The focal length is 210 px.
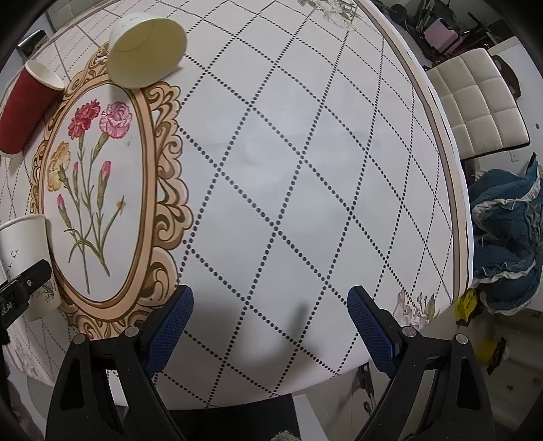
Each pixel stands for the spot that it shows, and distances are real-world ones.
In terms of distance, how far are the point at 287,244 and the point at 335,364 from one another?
0.135 m

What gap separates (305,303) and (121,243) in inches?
6.33

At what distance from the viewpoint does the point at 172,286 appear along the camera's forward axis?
14.7cm

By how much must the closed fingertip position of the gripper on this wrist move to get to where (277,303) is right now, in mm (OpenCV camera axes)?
(5, 22, 31)

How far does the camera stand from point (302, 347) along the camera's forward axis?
0.165m

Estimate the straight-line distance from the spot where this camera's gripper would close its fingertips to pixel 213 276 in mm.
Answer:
50

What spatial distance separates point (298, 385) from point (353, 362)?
0.063 metres

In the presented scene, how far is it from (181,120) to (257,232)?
11.4cm

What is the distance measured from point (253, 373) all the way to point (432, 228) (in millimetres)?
247

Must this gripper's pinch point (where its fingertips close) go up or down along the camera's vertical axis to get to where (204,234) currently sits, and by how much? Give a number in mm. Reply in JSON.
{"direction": "up", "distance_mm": 33}

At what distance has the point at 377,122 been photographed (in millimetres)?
176

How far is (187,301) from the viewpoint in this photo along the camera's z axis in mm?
103

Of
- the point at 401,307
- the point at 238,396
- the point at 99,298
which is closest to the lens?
the point at 99,298

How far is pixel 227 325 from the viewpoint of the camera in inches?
6.08

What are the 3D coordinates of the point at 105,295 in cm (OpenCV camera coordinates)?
(-14.5, 5.8, 13.5)

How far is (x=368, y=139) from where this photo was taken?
6.84 inches

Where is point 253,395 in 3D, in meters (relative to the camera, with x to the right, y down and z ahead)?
(-0.016, 0.162, 0.158)

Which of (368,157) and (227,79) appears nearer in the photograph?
(227,79)

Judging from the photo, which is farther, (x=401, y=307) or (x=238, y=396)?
(x=401, y=307)

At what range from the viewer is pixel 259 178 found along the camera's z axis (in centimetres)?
15.7

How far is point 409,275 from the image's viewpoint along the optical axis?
0.607 feet

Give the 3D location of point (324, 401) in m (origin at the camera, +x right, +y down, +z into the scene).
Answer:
(0.330, 1.045, 0.927)

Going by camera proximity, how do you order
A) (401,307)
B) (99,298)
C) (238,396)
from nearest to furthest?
1. (99,298)
2. (238,396)
3. (401,307)

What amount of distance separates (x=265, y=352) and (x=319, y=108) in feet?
0.735

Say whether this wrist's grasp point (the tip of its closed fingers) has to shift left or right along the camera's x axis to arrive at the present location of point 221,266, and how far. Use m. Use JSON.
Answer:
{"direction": "left", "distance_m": 0.038}

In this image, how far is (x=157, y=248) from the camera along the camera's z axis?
14.4 cm
